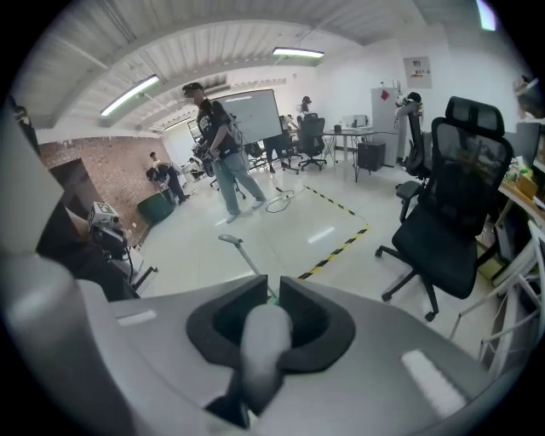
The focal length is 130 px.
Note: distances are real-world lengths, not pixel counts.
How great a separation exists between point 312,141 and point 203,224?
2474mm

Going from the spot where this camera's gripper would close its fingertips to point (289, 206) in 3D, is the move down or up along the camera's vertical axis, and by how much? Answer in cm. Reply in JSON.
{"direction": "up", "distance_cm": 16.3}

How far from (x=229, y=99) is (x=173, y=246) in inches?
99.69

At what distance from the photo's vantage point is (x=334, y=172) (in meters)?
2.31

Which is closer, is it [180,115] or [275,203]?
[275,203]

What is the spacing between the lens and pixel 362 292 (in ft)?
2.32

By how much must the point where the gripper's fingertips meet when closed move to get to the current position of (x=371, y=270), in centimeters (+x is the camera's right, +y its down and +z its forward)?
(74.1, 37.2, 69.5)

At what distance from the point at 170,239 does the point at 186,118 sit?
5.50 metres

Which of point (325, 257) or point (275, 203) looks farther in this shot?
point (275, 203)

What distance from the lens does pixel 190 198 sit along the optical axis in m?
3.29

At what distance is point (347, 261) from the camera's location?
0.93 meters

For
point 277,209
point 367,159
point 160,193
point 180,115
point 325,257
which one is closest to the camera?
point 325,257

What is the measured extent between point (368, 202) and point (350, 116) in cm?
197.4

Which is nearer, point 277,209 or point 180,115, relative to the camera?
point 277,209

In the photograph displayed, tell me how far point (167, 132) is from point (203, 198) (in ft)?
14.45

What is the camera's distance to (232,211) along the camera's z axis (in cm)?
182.4

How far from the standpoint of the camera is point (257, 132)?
209.5 cm

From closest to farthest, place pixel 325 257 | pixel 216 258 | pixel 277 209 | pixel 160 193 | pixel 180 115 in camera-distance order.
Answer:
1. pixel 325 257
2. pixel 216 258
3. pixel 277 209
4. pixel 160 193
5. pixel 180 115

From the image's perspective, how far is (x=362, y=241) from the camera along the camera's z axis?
1.02m

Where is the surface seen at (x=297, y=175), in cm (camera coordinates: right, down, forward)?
(45.9, -79.5, 255.8)

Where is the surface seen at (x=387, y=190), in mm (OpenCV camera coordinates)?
(1599, -347, 1487)

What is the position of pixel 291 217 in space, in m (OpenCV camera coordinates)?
(0.199, 0.036, 1.543)

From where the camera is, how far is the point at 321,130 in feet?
7.25

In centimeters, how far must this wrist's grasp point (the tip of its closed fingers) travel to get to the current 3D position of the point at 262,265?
108.3

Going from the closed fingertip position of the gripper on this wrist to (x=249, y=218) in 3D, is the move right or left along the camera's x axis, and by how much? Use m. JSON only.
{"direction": "left", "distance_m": 0.352}

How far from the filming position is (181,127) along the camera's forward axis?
13.827 feet

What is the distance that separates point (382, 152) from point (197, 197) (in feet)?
14.65
